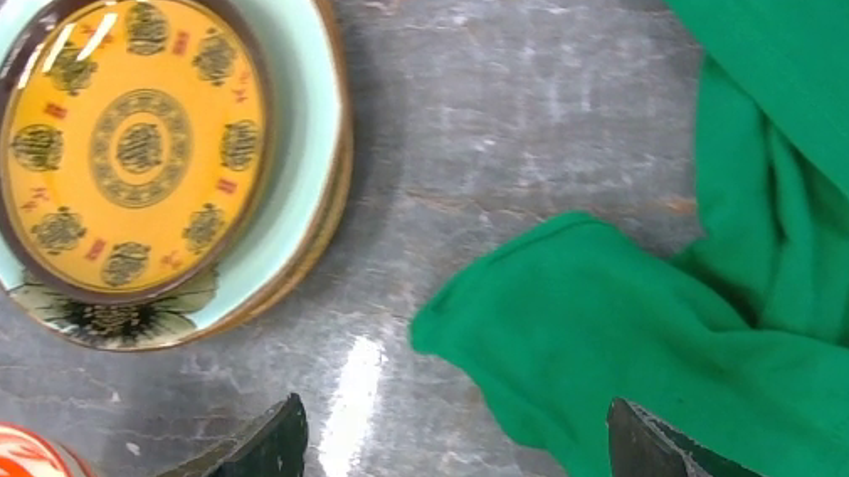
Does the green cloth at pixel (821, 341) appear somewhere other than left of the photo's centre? yes
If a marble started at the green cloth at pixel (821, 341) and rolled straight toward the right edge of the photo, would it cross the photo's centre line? no
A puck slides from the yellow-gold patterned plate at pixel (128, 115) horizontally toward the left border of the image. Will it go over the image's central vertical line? no
